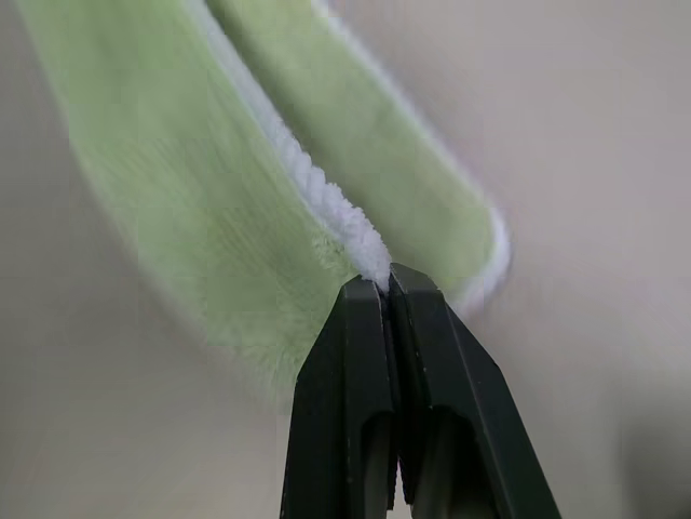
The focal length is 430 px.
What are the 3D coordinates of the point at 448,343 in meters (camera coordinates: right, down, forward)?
(0.017, 0.013, 0.066)

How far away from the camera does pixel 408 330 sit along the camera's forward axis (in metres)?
0.069

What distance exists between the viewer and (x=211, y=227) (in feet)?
0.394

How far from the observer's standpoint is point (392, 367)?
0.069m

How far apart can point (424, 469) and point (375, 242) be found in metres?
0.045

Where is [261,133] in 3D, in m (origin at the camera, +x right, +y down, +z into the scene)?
(-0.022, -0.036, 0.120)

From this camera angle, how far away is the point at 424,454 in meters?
0.061

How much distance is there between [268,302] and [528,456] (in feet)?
0.233

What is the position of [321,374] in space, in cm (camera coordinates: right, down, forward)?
(-0.3, 1.7, 6.4)

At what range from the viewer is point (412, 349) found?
0.066 meters

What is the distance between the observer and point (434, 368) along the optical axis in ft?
0.202

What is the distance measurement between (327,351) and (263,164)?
0.219 ft

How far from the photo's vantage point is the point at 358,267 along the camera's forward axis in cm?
8.9

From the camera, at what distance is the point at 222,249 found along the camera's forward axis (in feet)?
0.384

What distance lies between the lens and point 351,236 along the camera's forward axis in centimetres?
9.2

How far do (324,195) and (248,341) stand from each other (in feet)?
0.136
